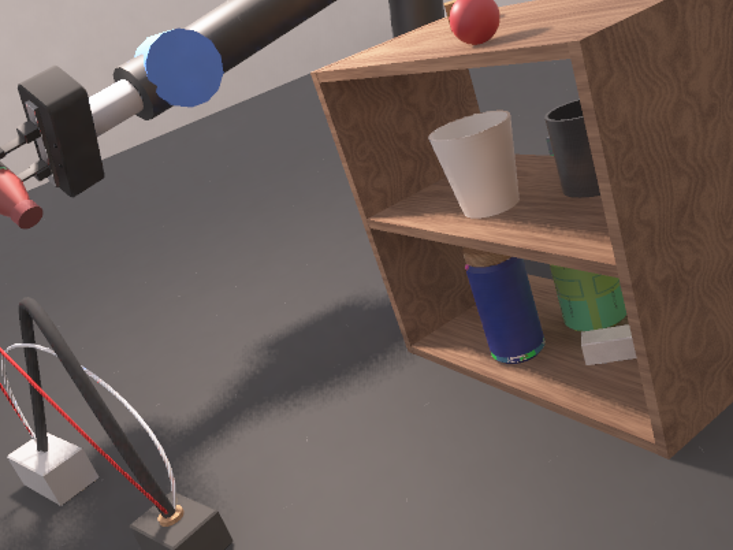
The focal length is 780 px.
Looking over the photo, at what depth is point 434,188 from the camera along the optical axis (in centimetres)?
94.7

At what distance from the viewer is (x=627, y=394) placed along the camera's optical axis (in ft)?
2.454

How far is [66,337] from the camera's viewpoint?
1.494 meters

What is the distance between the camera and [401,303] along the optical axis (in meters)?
0.967

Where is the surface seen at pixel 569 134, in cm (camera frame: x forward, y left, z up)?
(73.5, -19.4, 13.4)

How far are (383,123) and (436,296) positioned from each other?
0.758 ft

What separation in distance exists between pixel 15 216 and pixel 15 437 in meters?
0.454

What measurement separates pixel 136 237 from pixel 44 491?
1166 mm

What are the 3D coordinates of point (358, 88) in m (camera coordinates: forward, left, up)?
(0.888, 0.008, 0.212)

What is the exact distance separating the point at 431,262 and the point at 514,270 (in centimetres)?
17.8

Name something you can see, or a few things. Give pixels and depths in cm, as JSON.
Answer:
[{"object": "block", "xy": [607, 345], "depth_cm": 79.7}, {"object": "ball", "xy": [475, 18], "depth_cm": 63.7}, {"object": "jar", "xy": [505, 305], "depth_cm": 83.0}]

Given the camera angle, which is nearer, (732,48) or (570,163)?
(732,48)

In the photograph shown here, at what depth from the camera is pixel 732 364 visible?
695mm

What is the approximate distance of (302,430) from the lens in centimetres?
91.1

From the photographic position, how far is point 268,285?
4.572ft

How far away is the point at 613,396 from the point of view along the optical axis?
75.3cm
